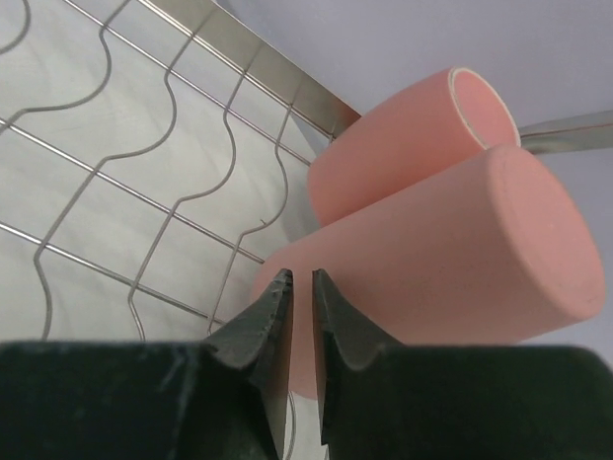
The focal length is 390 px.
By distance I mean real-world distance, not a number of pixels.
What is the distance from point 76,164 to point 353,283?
174 mm

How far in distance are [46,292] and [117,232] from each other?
0.046m

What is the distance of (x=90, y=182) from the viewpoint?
0.216 m

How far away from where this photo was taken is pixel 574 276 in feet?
0.372

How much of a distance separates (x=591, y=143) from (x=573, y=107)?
25 millimetres

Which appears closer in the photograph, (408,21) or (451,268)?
(451,268)

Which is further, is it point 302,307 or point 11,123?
point 11,123

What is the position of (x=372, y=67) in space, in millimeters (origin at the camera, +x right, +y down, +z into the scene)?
(53, -130, 306)

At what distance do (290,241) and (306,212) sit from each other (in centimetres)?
3.2

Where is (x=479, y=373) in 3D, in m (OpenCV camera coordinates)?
(0.015, 0.012, 0.032)

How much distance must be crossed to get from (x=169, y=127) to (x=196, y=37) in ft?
0.198

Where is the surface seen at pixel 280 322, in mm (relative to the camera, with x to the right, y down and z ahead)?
(-6, 23, 95)

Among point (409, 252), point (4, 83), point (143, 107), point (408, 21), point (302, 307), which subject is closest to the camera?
point (409, 252)

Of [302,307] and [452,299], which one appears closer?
[452,299]

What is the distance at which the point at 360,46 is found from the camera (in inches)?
12.03

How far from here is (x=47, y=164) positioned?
207mm

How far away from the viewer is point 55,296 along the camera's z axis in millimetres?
186

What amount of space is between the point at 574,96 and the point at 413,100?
0.126 metres

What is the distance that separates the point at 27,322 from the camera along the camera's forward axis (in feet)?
0.579

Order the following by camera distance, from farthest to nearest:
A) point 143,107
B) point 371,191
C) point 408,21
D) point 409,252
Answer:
point 408,21
point 143,107
point 371,191
point 409,252

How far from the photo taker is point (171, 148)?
9.99 inches

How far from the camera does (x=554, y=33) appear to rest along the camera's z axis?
227 mm

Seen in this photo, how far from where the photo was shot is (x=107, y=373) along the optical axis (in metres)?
0.032
